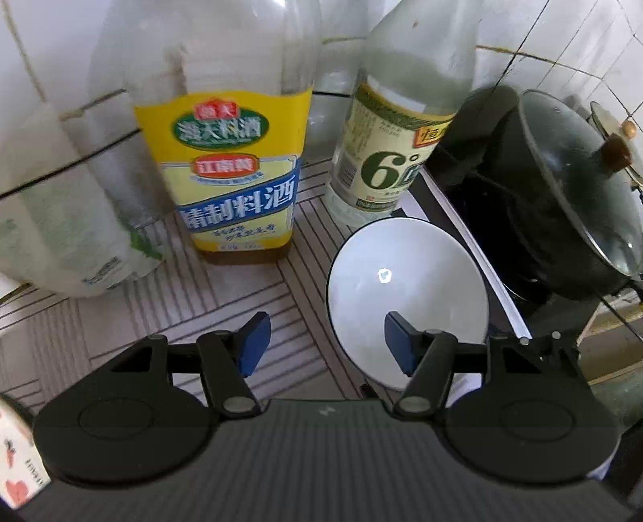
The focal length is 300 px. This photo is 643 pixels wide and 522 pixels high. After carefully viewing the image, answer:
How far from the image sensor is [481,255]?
0.274 metres

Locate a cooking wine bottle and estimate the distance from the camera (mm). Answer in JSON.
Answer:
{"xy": [237, 173], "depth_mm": 134}

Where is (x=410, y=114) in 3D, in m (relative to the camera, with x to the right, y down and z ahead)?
(0.047, -0.076, 0.147)

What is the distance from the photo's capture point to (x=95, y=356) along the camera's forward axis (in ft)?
0.619

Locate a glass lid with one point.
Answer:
[563,189]

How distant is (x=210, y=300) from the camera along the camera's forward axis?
224 millimetres

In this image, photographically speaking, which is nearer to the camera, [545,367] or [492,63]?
[545,367]

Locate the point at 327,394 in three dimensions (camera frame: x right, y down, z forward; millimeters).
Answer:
(3, 106, 209)

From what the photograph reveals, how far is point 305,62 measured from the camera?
98mm

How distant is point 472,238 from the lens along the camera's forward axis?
27.9cm

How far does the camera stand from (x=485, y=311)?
19.0cm

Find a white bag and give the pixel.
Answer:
(60, 233)

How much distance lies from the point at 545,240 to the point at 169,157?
1.020 ft

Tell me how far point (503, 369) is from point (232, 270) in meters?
0.209

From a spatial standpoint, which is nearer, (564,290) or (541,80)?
(564,290)

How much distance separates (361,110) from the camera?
0.162 metres

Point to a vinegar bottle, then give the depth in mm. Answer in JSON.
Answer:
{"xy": [386, 161], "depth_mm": 184}

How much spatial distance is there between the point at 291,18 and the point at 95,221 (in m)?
0.160

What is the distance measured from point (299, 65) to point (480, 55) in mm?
262

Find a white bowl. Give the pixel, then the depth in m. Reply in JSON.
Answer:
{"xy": [406, 297], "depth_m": 0.236}

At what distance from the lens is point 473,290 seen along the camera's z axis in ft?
0.664

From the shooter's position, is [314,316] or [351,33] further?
[314,316]

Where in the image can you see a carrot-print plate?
(16,462)
